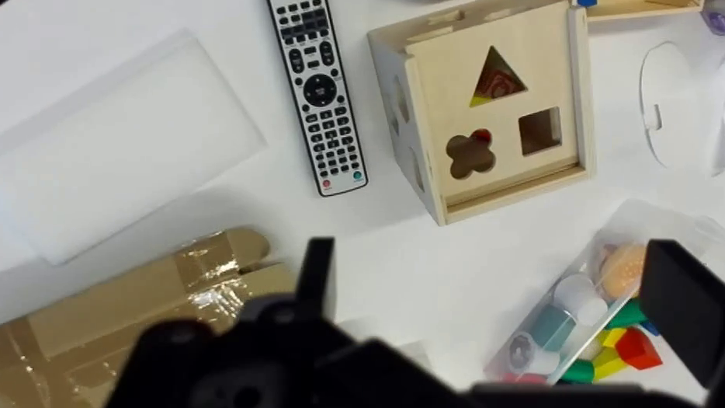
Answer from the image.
What's the z-distance of the toy box at column 584, row 92 from the camera?

432 mm

Tell me the distance from the camera to the cardboard box at column 88, row 333.

528 mm

Do you think the lid at column 504, row 120 or the surface at column 216, row 280 is closer to the camera?

the lid at column 504, row 120

Is the surface at column 48, row 290 nearer to the point the photo was taken from than the surface at column 656, row 212? Reply YES or NO.

YES

